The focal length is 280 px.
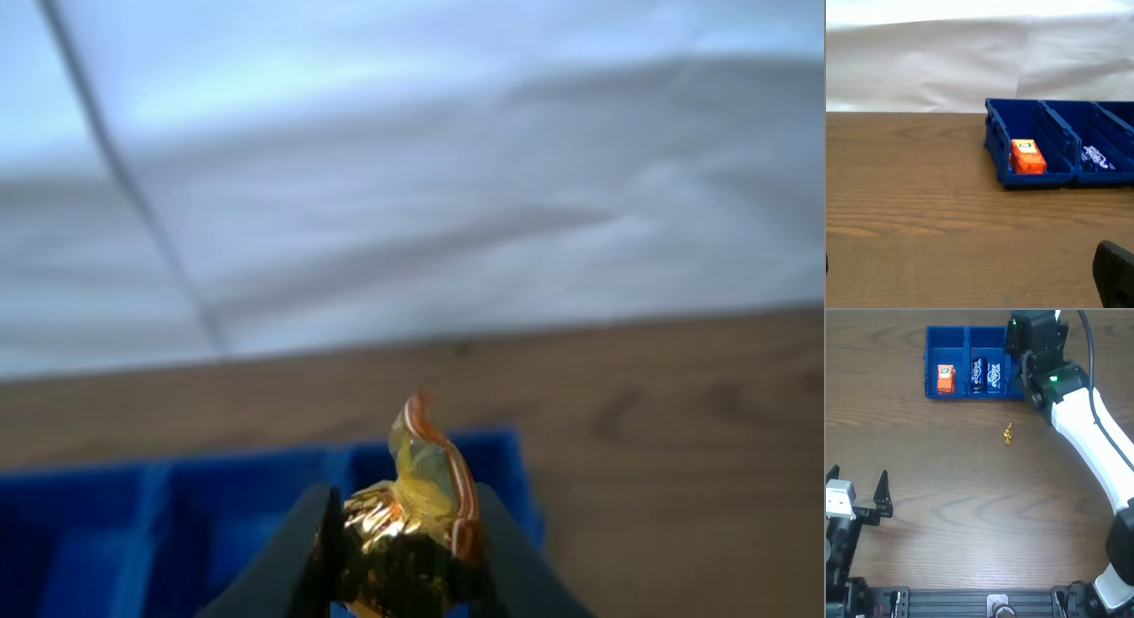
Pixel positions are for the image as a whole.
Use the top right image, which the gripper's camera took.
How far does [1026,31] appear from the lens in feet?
1.815

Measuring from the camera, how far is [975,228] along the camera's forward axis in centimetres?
33.7

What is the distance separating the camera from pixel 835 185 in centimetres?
37.4

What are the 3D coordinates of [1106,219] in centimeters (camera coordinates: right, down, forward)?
(16.4, 8.6, 37.9)

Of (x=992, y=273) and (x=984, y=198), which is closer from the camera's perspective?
(x=992, y=273)

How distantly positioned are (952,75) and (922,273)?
41.7 centimetres

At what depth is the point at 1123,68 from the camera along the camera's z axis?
64.0 centimetres

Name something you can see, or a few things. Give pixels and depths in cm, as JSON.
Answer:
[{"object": "orange candy", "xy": [1028, 155], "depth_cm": 40.6}, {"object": "tray", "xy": [1114, 178], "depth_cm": 41.8}]

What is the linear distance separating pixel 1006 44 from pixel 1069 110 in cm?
18.3

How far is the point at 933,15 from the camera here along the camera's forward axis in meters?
0.511

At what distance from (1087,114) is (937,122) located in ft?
0.945

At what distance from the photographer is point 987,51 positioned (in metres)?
0.563

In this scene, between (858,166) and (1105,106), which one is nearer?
(858,166)

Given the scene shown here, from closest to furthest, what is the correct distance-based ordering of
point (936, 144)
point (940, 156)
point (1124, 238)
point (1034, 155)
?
point (1124, 238) < point (1034, 155) < point (940, 156) < point (936, 144)

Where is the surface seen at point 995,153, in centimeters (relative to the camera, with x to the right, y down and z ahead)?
(2.3, -0.1, 43.7)

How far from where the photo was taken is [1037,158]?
406mm

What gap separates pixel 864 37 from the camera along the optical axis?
51.0 cm

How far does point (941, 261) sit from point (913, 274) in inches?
1.24
